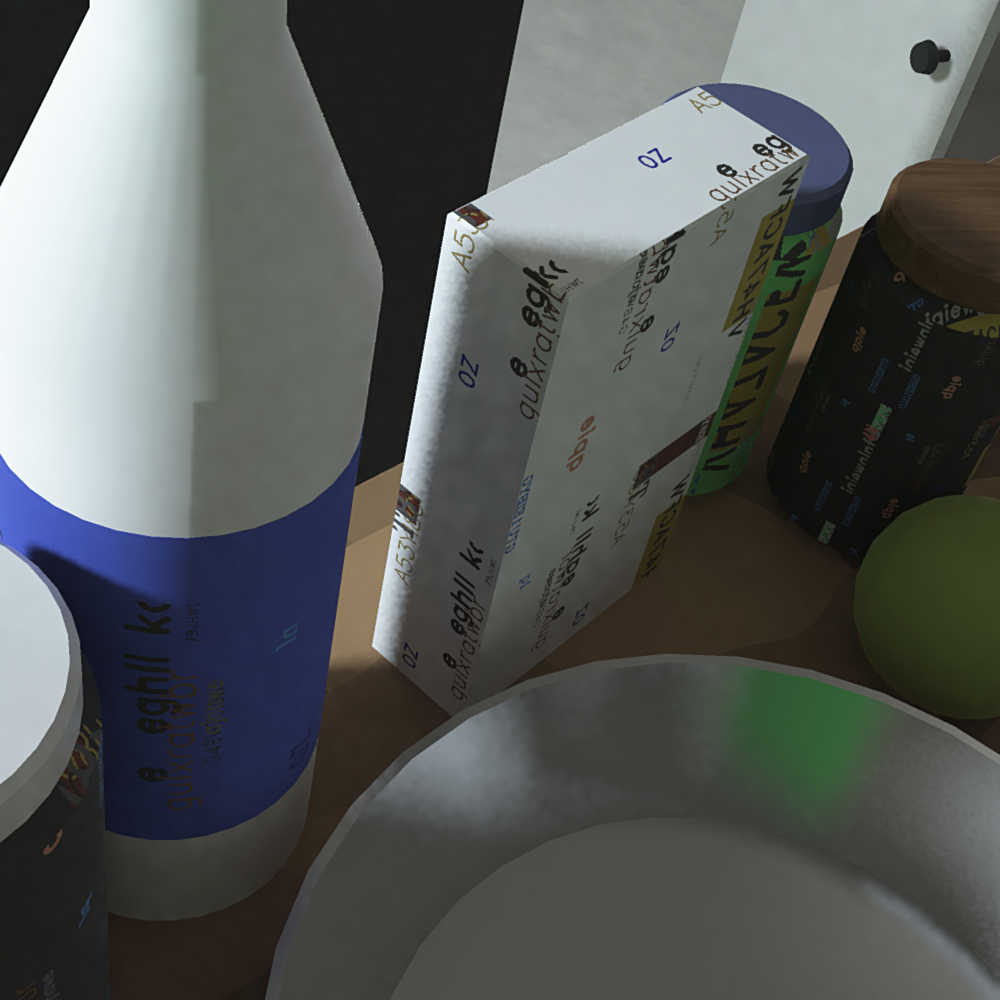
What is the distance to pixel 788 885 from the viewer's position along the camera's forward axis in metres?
0.439

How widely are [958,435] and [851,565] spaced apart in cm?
6.6

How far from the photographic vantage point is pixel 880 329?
1.551ft

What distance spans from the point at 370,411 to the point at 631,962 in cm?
75.0

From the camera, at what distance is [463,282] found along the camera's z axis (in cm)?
36.7

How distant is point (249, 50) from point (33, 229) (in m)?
0.050

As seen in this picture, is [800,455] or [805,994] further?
[800,455]

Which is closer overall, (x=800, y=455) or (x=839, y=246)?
(x=800, y=455)

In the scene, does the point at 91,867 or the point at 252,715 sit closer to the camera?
the point at 91,867

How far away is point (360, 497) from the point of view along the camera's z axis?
51.8 centimetres

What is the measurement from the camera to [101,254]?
263 mm

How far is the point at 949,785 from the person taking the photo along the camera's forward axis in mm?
435

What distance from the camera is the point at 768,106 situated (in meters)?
0.482

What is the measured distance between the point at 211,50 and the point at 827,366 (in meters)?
0.294

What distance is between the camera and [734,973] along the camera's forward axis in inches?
16.46

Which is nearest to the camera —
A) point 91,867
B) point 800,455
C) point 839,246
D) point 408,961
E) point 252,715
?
point 91,867

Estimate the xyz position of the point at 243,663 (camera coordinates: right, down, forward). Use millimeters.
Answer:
(-54, 35, 334)

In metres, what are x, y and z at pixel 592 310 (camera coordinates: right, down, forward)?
(0.021, -0.043, 0.358)

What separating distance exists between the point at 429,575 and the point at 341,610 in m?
0.058

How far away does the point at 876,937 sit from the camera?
1.419 ft

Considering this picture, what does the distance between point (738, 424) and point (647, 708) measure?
0.397 ft

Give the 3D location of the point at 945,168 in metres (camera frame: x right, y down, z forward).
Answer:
(0.136, -0.101, 0.480)

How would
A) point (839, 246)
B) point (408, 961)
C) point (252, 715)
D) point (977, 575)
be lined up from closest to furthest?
point (252, 715) → point (408, 961) → point (977, 575) → point (839, 246)
